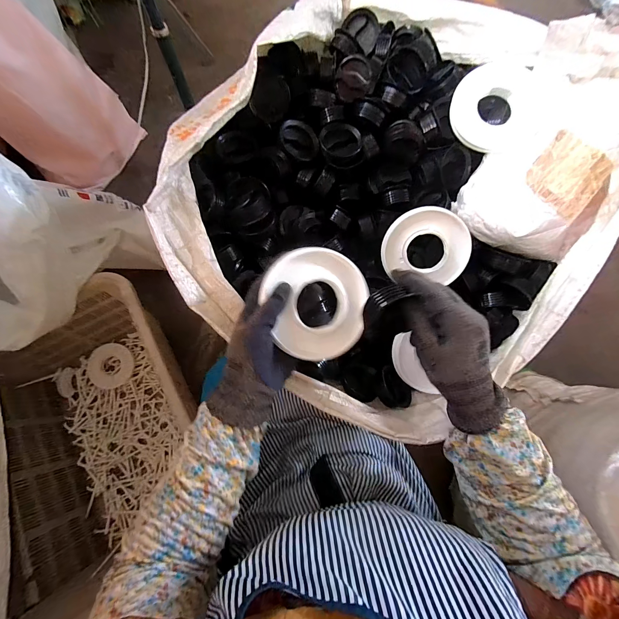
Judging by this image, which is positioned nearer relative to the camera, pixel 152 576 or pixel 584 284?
pixel 152 576

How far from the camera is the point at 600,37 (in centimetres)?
37.4

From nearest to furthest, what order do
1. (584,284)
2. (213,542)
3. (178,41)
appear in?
(213,542), (584,284), (178,41)

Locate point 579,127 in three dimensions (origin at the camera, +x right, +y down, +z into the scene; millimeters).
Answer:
(364, -245, 389)

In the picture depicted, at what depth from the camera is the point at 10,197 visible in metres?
0.507

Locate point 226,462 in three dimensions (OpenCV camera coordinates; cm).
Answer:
(-8.3, 15.3, 28.9)

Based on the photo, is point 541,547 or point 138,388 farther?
point 138,388

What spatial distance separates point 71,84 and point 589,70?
1.167m

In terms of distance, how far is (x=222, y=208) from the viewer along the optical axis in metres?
0.424

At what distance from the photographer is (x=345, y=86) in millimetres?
456

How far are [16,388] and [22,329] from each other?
279 millimetres

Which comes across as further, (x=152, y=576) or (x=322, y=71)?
(x=322, y=71)

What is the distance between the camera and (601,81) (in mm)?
355

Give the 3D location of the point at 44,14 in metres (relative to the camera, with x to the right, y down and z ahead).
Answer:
(-0.784, -0.874, 0.854)

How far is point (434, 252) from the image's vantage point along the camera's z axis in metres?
0.470

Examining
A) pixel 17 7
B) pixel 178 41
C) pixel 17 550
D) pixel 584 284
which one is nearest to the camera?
pixel 584 284

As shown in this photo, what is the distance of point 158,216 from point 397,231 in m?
0.347

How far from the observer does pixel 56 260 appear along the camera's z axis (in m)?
0.579

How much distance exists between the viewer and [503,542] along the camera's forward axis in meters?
0.298

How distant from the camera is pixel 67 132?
870mm

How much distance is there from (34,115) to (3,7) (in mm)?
225

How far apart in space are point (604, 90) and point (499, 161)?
12.1 centimetres

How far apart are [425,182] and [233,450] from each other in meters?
0.482
